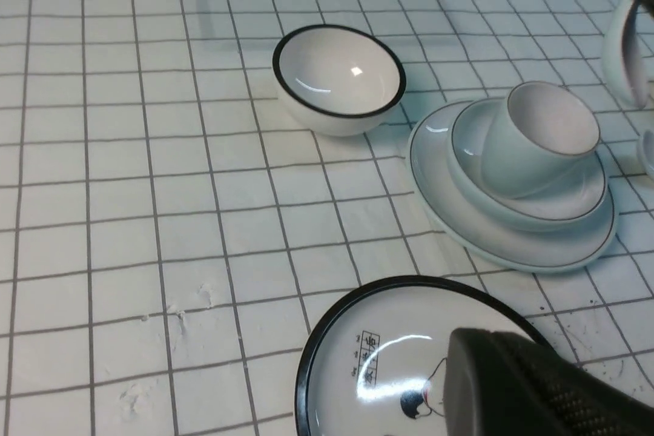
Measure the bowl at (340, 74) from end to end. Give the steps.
Real span ≈ 11.1 cm
Opposite edges: (275, 80), (405, 80)
Span in the image = 405 - 275 = 130 px
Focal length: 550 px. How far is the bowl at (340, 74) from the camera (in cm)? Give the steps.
Distance = focal length * real span / span in the image = 550 * 11.1 / 130 = 47.0 cm
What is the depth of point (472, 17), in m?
0.62
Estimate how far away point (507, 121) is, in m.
0.40
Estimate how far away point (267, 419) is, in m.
0.34
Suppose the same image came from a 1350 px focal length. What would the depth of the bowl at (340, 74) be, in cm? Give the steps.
Distance = focal length * real span / span in the image = 1350 * 11.1 / 130 = 115.3 cm
